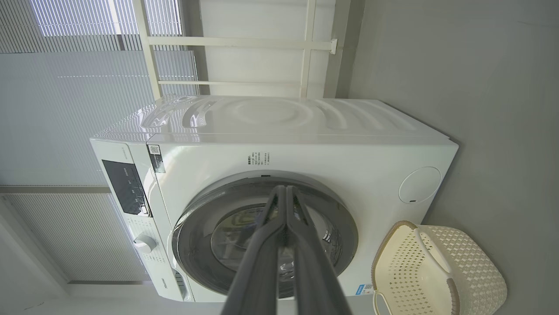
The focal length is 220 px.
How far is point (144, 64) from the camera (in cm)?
106.4
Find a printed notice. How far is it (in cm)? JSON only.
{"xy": [259, 158], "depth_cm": 44.7}
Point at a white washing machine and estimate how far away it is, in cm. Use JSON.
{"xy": [197, 155], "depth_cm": 43.6}
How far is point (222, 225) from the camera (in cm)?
54.6
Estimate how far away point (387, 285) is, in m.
0.60
